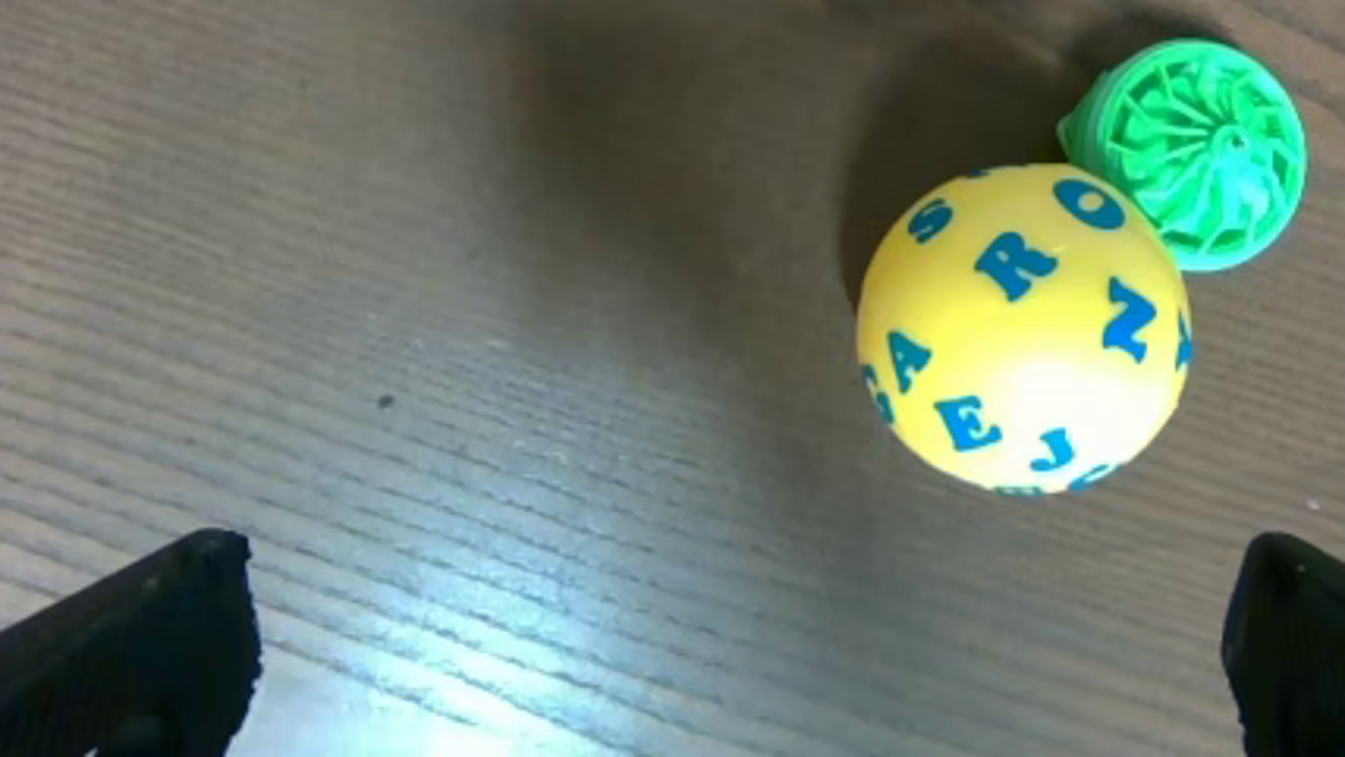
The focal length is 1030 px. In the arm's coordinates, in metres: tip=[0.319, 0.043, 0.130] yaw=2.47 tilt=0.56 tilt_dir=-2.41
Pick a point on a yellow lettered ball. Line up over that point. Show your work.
Yellow lettered ball: pixel (1022, 293)
Going straight down, the gripper lands at: (659, 433)
Error right in the picture ≈ 0.062 m
Error up in the picture ≈ 0.030 m
Picture right, in the arm's axes = (cos(yaw), sin(yaw)) = (cos(2.47), sin(2.47)) = (-0.783, 0.622)
Picture up, in the arm's axes = (-sin(yaw), cos(yaw)) = (-0.622, -0.783)
Move = error right * picture right + error up * picture up = 0.062 * (-0.783, 0.622) + 0.030 * (-0.622, -0.783) = (-0.067, 0.015) m
New position = tip + move = (0.319, 0.043) + (-0.067, 0.015) = (0.252, 0.058) m
Length of the move = sqrt((-0.067)^2 + 0.015^2) = 0.069 m
Lined up before moving (within 0.02 m)? 0.069 >= 0.02, so no
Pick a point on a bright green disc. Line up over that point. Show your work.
Bright green disc: pixel (1183, 130)
Going straight down, the gripper lands at: (659, 433)
Error right in the picture ≈ 0.111 m
Error up in the picture ≈ 0.068 m
Picture right, in the arm's axes = (cos(yaw), sin(yaw)) = (cos(2.47), sin(2.47)) = (-0.783, 0.622)
Picture up, in the arm's axes = (-sin(yaw), cos(yaw)) = (-0.622, -0.783)
Move = error right * picture right + error up * picture up = 0.111 * (-0.783, 0.622) + 0.068 * (-0.622, -0.783) = (-0.129, 0.016) m
New position = tip + move = (0.319, 0.043) + (-0.129, 0.016) = (0.190, 0.059) m
Length of the move = sqrt((-0.129)^2 + 0.016^2) = 0.130 m
Lined up before moving (within 0.02 m)? 0.130 >= 0.02, so no
